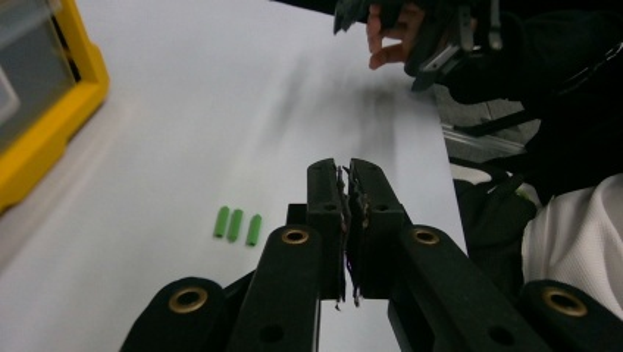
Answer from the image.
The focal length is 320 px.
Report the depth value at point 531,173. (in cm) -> About 40.7 cm
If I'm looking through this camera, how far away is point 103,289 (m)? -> About 0.195 m
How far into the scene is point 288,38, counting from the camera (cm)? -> About 42.9 cm
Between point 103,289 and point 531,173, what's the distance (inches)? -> About 18.5 in
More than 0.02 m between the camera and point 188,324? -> Yes
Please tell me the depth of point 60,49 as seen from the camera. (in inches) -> About 9.3 in
